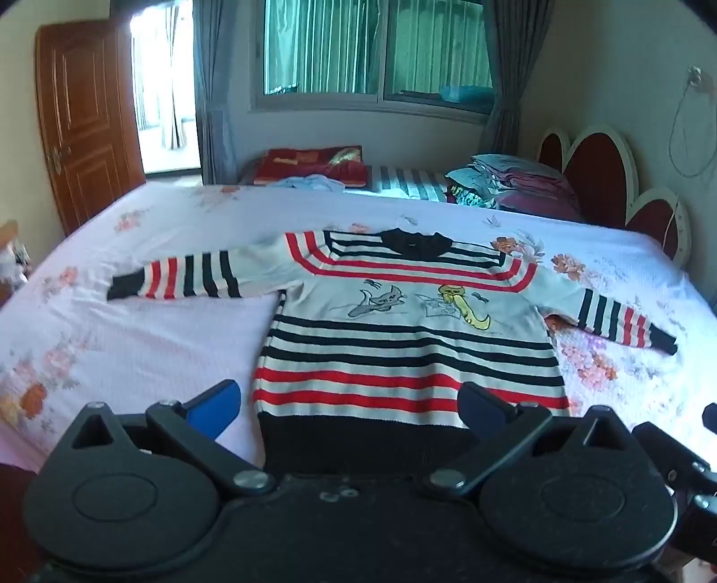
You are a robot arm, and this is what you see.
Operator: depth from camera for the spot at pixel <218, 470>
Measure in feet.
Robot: 0.2 ft
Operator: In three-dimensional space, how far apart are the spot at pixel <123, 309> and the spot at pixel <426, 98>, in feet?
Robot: 7.7 ft
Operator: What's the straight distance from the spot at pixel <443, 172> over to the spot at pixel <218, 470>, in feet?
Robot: 7.8 ft
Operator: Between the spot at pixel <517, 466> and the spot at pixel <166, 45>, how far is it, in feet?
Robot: 15.2 ft
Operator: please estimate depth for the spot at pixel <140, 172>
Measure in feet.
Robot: 7.7 ft
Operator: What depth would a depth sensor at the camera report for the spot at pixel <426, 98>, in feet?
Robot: 6.7 ft
